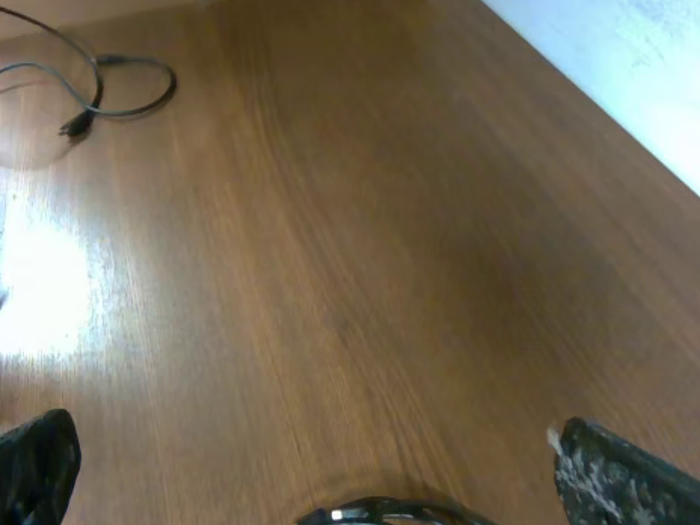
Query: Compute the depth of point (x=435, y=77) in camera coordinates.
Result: 0.676 meters.
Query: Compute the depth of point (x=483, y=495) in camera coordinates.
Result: 0.362 meters.
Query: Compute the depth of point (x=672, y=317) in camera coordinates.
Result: 0.457 meters.
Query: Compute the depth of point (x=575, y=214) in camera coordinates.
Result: 0.530 meters.
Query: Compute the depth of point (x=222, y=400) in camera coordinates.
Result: 0.398 meters.
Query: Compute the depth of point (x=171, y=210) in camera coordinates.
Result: 0.521 meters.
